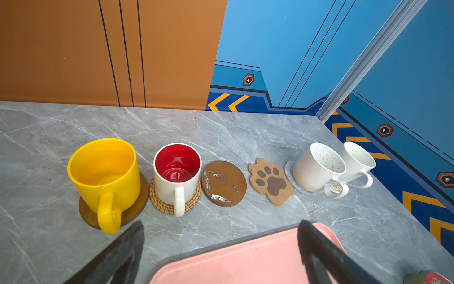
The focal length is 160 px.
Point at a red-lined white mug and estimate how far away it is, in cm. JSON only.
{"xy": [177, 162], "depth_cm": 33.3}
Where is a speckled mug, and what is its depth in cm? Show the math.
Pixel: (319, 168)
Edge pixels: (310, 191), (340, 156)
Size in pixels = sqrt((340 - 310)^2 + (191 - 156)^2) = 46 px
True size ≈ 11.3 cm
Distance = focal length * true size / size in pixels = 160 * 11.3 / 46 = 39.3 cm
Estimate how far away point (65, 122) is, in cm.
38.3
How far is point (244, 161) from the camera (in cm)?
44.8
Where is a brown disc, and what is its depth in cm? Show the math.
Pixel: (224, 185)
Edge pixels: (224, 161), (224, 206)
Size in pixels = 206 - 161 = 45 px
True size ≈ 10.7 cm
Distance = focal length * true size / size in pixels = 160 * 10.7 / 45 = 38.0 cm
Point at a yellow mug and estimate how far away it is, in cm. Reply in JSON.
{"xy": [103, 169], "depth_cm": 27.5}
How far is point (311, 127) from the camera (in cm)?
67.6
